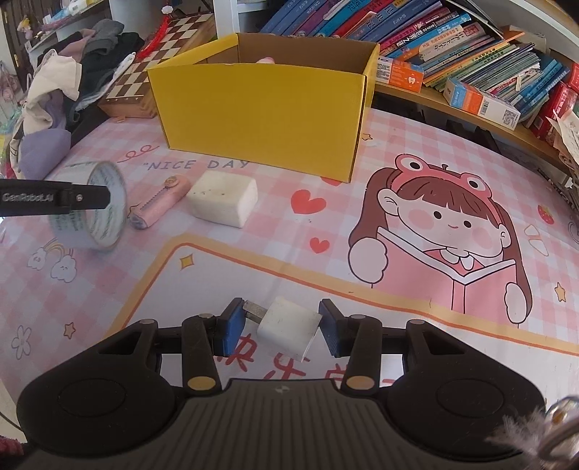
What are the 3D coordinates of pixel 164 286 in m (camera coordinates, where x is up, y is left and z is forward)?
(-0.037, 0.095, 0.205)

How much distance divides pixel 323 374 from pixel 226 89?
258 mm

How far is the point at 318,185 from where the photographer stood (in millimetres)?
273

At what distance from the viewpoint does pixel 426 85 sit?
0.388 metres

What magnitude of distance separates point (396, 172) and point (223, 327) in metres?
0.268

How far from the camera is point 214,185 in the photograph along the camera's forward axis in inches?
9.25

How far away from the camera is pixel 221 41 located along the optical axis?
32.8cm

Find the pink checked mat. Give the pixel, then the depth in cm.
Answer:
(416,152), 31.7 cm

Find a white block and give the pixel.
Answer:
[223, 203]

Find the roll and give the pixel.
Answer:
(95, 213)

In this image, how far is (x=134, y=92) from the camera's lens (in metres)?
0.371

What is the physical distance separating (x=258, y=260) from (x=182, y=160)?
0.181 meters

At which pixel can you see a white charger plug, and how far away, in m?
[290,324], 0.124 m

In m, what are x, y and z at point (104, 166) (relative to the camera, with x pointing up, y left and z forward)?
(0.066, 0.155, 0.194)

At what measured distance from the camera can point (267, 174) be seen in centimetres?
28.5

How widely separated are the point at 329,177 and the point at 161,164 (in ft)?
0.681

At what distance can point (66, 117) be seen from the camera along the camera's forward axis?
365 millimetres

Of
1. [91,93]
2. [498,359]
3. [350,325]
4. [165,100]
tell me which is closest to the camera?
[350,325]

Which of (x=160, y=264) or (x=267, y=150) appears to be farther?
(x=267, y=150)

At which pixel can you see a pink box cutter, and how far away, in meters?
(159, 206), 0.246 meters

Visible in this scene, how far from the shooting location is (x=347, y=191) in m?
0.267

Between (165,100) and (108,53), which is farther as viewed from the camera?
(108,53)
